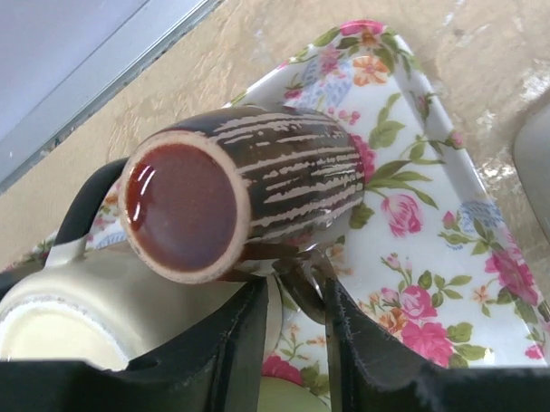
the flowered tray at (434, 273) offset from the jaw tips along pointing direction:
16 mm
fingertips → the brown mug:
60 mm
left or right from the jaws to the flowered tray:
right
